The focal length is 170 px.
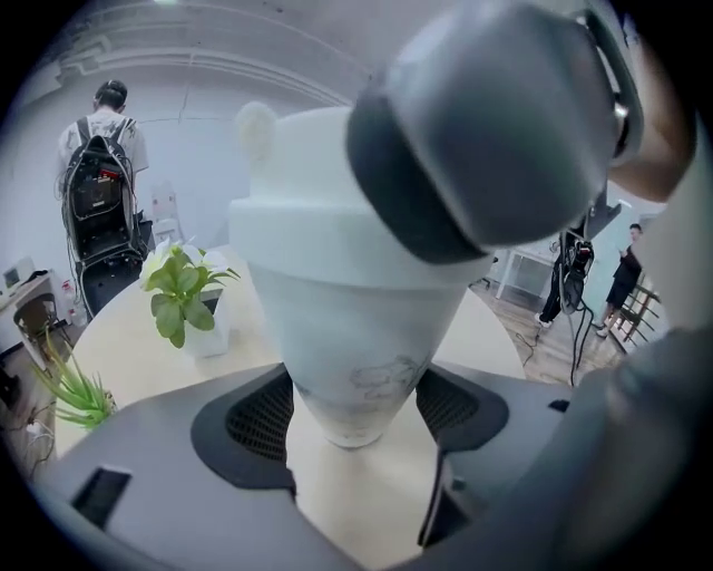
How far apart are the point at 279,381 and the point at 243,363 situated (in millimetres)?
159

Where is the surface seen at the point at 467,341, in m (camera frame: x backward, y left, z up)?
(-0.233, -0.180, -0.096)

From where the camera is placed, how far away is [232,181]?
1.722 meters

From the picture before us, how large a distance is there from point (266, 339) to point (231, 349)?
0.165 ft

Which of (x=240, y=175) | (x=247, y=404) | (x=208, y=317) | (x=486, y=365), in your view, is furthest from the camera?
(x=240, y=175)

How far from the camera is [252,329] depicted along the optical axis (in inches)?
8.83

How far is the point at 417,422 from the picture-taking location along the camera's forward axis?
0.130 m

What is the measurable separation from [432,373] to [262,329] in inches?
9.46

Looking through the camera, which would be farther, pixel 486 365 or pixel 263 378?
pixel 486 365

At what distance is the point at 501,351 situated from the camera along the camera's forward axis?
205 mm

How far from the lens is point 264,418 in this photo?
0.052 meters

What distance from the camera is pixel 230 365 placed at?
0.164 m

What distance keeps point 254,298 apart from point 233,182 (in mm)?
2423

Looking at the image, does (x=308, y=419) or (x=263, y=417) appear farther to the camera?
(x=308, y=419)

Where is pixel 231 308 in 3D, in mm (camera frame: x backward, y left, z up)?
(-261, 222, -47)

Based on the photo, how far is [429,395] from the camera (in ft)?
0.215

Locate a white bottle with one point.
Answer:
(350,325)

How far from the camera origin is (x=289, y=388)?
72 millimetres
